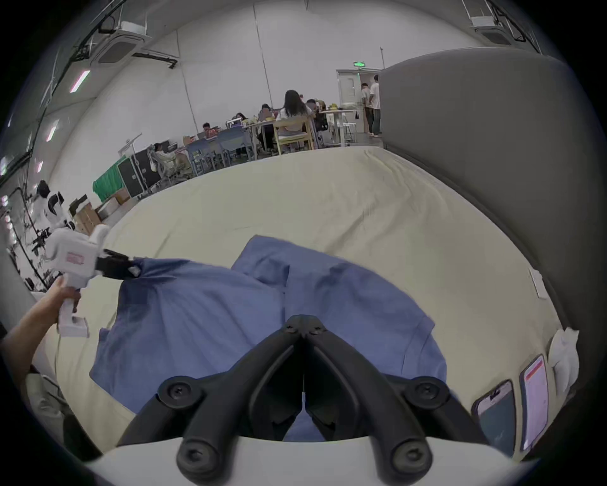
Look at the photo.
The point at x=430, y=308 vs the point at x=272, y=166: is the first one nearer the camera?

yes

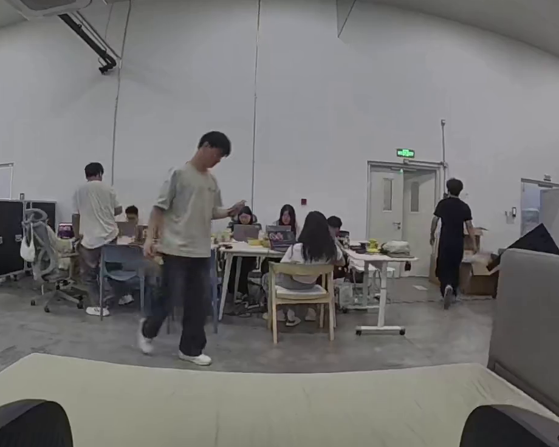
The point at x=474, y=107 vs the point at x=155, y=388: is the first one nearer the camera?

no

